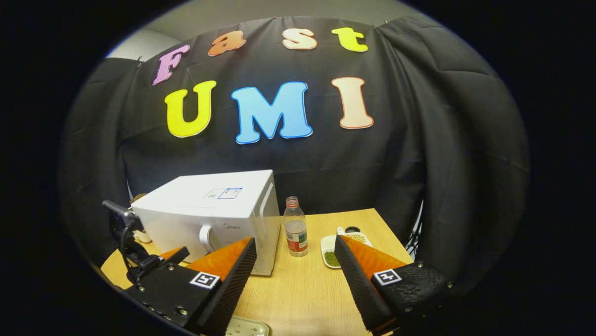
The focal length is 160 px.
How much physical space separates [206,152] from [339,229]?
2.211 ft

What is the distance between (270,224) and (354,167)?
0.464 metres

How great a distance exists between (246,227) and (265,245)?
106mm

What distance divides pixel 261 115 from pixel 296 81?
237 mm

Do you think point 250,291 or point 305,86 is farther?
point 305,86

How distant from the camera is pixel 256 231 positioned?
0.276m

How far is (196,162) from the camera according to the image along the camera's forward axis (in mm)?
657

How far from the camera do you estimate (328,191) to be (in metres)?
0.704

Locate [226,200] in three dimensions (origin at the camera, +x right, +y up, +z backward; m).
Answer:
(-0.153, -0.078, -0.308)

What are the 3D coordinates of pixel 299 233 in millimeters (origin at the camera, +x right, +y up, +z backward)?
(5, -193, -380)

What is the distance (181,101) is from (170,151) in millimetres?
298

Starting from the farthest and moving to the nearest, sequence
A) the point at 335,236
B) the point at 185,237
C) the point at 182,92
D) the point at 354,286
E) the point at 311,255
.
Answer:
the point at 182,92 > the point at 335,236 > the point at 311,255 > the point at 185,237 > the point at 354,286

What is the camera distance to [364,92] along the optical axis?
2.023 ft

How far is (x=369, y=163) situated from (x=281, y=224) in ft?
1.588

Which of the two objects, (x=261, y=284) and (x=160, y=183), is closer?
(x=261, y=284)

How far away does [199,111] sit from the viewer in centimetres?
60.8

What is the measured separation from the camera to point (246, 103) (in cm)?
62.6

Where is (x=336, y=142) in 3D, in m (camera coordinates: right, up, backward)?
(0.167, 0.123, -0.665)

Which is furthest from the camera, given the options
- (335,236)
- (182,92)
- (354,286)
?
(182,92)

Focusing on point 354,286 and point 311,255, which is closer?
point 354,286

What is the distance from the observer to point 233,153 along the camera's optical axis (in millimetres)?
668

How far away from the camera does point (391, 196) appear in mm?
665

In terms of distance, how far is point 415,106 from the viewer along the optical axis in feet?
1.745
